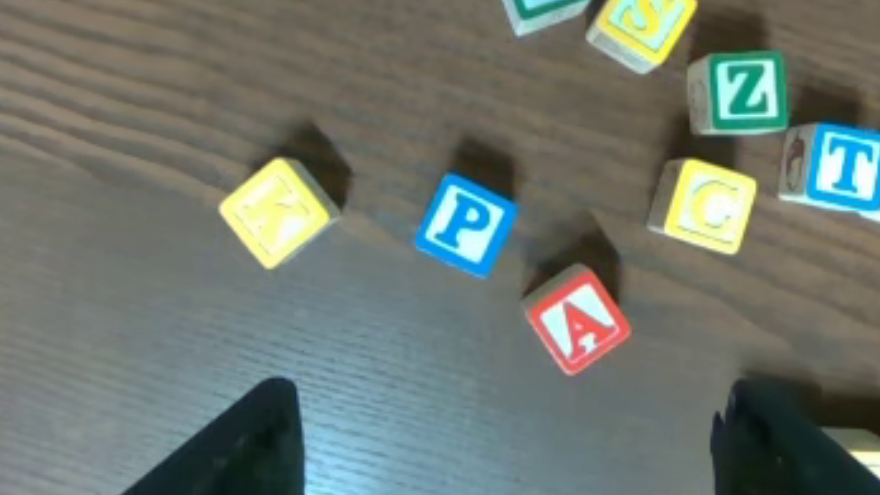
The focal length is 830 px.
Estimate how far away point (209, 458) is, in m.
0.073
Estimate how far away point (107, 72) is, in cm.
33.3
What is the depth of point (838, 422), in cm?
33.8
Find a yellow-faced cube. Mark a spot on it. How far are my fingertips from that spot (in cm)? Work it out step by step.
Where the fingertips would meet: pixel (494, 427), depth: about 9.5 cm
Yellow-faced cube: pixel (708, 194), depth: about 31.1 cm
Forward = object depth - fingertip depth = 31.1 - 9.5 = 21.6 cm
Right of the fingertips: about 7.9 cm
Down from the fingertips: about -1.2 cm
Straight-line distance = sqrt(forward^2 + right^2 + down^2) = sqrt(21.6^2 + 7.9^2 + (-1.2)^2) = 23.0 cm
